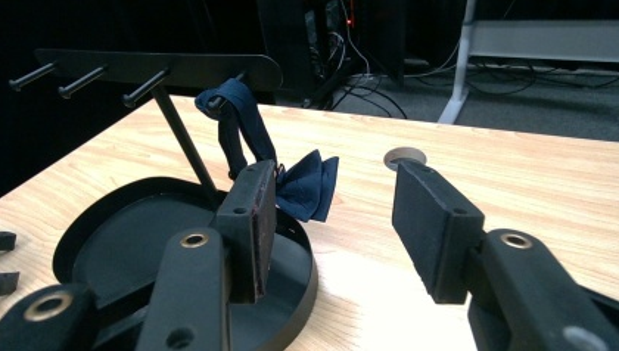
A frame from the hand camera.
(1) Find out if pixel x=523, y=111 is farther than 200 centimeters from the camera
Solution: no
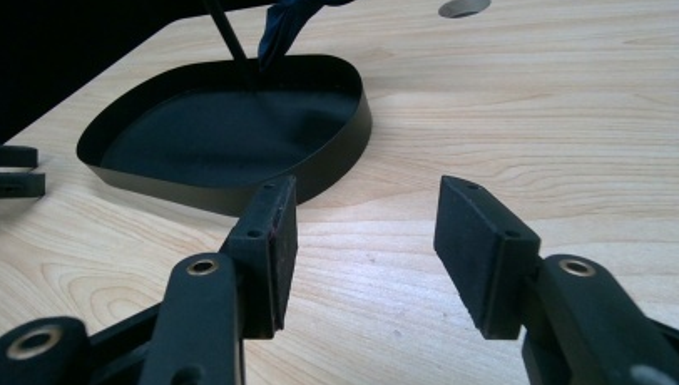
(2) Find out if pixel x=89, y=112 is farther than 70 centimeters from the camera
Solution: no
